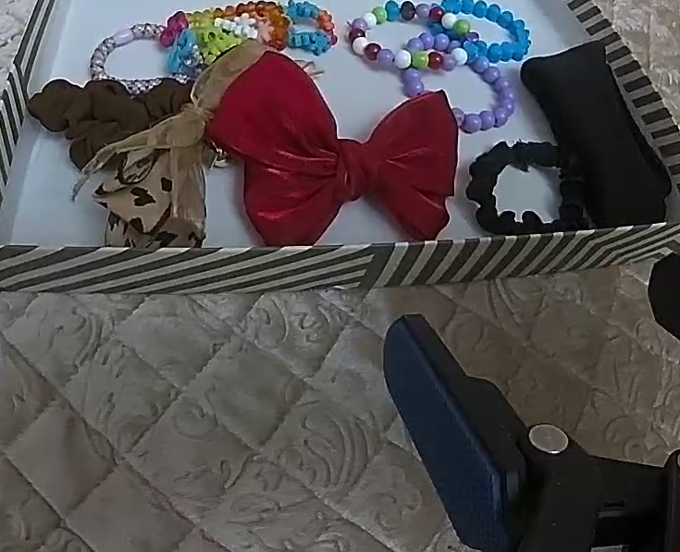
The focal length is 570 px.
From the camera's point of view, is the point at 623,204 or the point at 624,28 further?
the point at 624,28

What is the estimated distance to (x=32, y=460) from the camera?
0.568 feet

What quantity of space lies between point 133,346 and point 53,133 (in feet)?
0.379

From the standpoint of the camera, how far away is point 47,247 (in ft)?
0.571

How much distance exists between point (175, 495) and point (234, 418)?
1.36 inches

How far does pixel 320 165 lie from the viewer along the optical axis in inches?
9.00

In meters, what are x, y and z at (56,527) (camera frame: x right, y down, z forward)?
(-0.088, 0.090, 0.164)

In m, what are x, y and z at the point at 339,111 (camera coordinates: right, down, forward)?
(0.001, -0.080, 0.273)

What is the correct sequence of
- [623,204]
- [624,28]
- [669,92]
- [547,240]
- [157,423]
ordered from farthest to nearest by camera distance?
[624,28] → [669,92] → [623,204] → [547,240] → [157,423]

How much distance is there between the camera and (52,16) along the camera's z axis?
258mm

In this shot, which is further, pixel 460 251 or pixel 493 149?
pixel 493 149

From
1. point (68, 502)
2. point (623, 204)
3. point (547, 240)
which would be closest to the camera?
point (68, 502)

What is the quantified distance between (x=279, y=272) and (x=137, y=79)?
139 mm

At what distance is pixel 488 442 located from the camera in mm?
85

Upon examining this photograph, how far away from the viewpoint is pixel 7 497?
16.4cm

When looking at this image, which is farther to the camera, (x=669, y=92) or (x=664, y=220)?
(x=669, y=92)

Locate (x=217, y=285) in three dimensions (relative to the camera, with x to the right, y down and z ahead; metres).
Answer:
(-0.045, 0.004, 0.210)

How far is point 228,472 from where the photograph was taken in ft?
0.612

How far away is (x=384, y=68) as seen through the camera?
29.4 cm

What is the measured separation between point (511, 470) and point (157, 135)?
0.563 feet

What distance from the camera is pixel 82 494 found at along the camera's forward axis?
17.2 centimetres

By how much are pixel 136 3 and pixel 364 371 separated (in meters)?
0.248

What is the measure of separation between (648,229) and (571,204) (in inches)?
1.75
